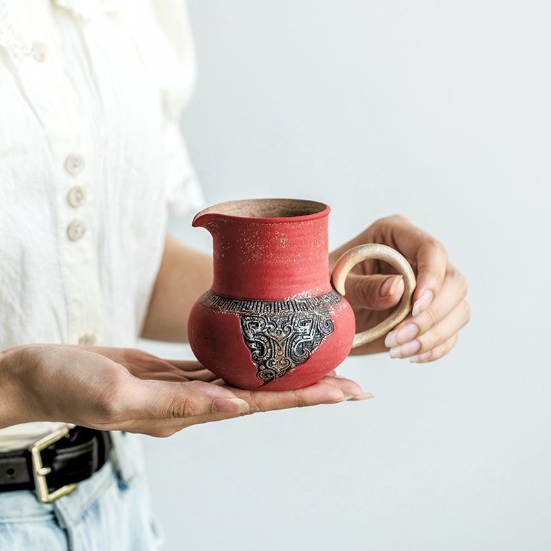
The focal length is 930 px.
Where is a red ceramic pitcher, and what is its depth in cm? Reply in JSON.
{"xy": [279, 296], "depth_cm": 49.9}
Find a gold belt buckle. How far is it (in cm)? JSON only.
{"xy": [46, 470], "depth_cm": 52.6}
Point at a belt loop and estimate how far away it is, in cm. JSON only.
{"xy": [124, 456], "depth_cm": 59.8}
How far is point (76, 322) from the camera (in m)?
0.563
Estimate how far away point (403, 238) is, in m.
0.566
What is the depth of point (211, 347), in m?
0.498
